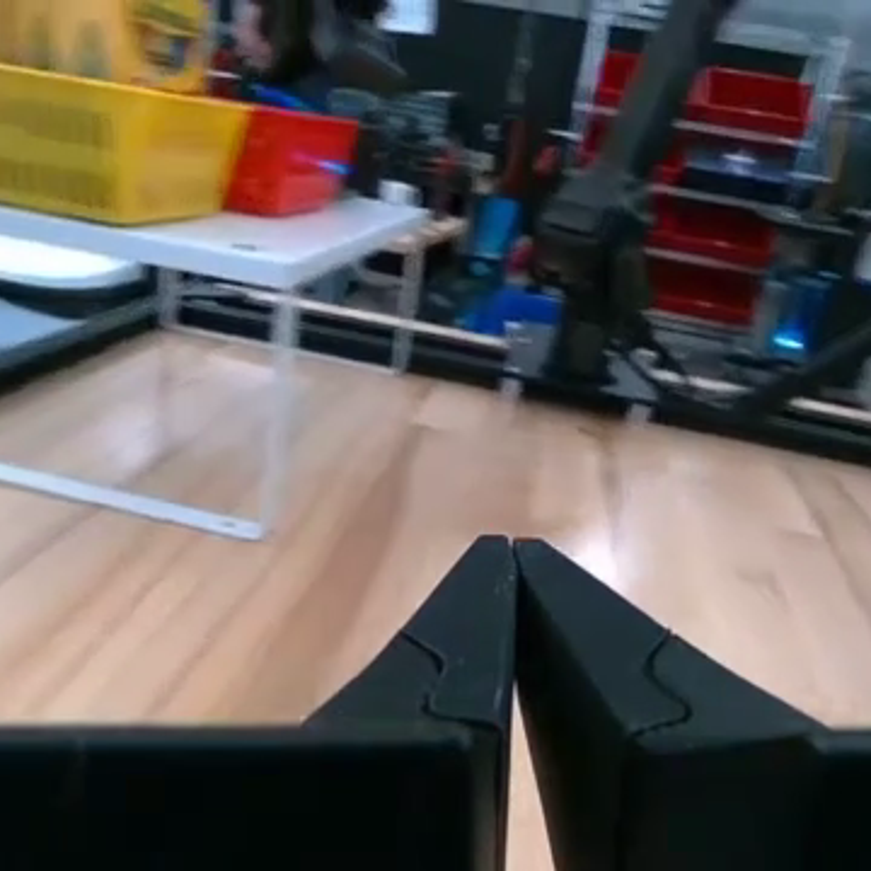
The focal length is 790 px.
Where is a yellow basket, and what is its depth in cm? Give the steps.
Pixel: (52, 143)
Edge pixels: (8, 204), (31, 70)
Apparent span = √((31 − 8)² + (204 − 70)²) = 136 px
True span ≈ 5.8 cm
Distance from the camera = focal length × true span ÷ apparent span = 790 × 5.8 ÷ 136 = 33.7 cm
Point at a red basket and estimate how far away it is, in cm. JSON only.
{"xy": [298, 146], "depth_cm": 43.2}
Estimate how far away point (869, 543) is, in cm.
49.9
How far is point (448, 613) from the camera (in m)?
0.081
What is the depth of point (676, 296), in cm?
383.8
